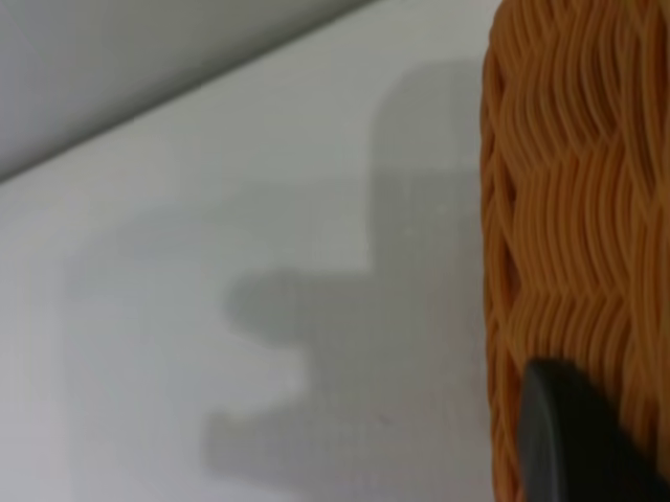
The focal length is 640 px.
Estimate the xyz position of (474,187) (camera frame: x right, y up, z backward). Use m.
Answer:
(0.067, 0.036, -0.325)

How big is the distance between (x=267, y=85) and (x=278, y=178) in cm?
5.2

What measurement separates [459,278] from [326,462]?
10.8 centimetres

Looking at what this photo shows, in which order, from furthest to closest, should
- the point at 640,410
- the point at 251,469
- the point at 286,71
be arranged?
1. the point at 286,71
2. the point at 251,469
3. the point at 640,410

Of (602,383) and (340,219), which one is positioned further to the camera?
(340,219)

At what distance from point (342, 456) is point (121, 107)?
0.694 feet

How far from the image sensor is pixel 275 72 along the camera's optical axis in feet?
1.110

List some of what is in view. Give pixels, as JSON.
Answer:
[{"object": "orange weave", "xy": [565, 209]}]

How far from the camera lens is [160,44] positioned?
1.050 feet

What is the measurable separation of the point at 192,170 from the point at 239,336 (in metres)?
0.088

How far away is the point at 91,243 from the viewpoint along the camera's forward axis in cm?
31.8

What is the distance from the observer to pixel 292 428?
11.85 inches

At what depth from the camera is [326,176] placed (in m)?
0.326

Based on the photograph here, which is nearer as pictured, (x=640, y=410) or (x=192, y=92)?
(x=640, y=410)

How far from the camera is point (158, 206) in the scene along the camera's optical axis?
322 mm

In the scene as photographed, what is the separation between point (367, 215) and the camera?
0.322m

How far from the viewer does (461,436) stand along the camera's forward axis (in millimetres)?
300

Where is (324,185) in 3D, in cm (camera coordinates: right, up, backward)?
(-0.9, 3.7, -32.5)
